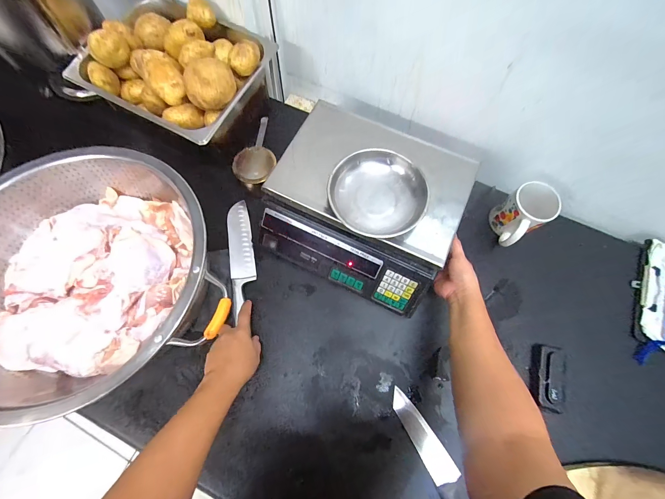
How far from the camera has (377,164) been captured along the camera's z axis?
0.494 meters

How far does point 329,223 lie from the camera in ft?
1.632

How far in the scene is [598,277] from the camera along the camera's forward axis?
592 millimetres

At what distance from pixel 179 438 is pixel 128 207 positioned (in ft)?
1.317

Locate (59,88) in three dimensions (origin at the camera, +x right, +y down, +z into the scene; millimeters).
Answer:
(-634, -375, 657)

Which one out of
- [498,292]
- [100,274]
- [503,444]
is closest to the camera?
[503,444]

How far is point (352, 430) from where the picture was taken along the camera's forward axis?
476mm

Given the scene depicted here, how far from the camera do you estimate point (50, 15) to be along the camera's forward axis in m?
0.489

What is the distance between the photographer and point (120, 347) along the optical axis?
0.401 m

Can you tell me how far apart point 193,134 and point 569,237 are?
81.0 cm

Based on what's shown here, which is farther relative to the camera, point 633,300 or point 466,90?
point 633,300

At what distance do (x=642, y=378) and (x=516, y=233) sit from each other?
0.380m

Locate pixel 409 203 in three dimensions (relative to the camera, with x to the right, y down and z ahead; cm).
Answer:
(13.2, -7.8, 48.5)

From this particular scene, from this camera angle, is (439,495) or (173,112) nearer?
(439,495)

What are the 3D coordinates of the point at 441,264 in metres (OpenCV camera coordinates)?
(0.177, 0.025, 0.459)

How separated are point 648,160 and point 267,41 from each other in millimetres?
925

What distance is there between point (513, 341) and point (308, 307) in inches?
15.69

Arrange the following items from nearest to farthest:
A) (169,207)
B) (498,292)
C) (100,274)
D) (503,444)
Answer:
(503,444)
(100,274)
(169,207)
(498,292)

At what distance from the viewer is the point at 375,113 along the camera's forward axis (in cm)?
65.2

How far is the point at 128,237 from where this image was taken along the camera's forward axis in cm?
46.3

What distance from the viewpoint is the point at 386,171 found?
19.55 inches

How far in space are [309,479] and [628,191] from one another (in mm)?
1075

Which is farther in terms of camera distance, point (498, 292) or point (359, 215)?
point (498, 292)
